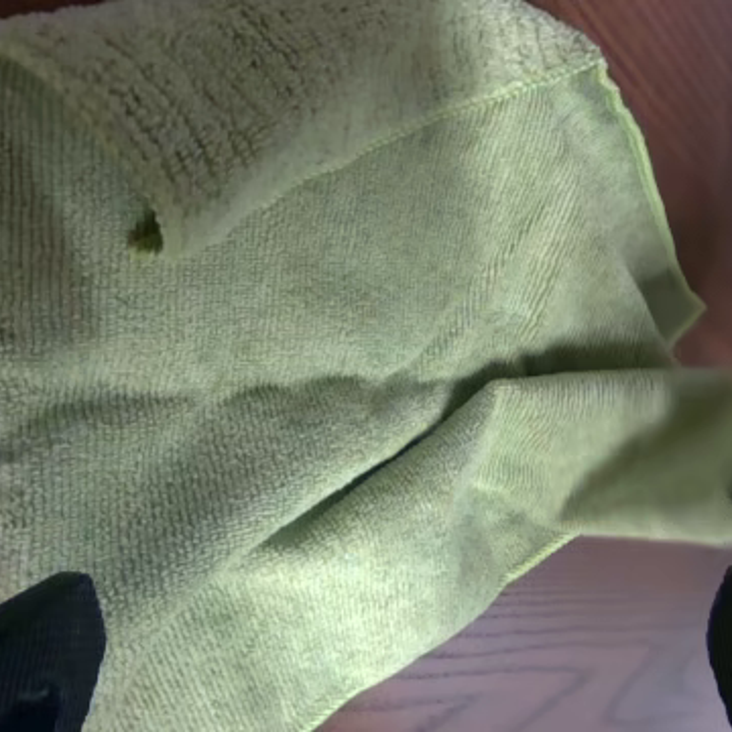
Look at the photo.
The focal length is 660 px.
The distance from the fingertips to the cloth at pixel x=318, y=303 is 4 inches.
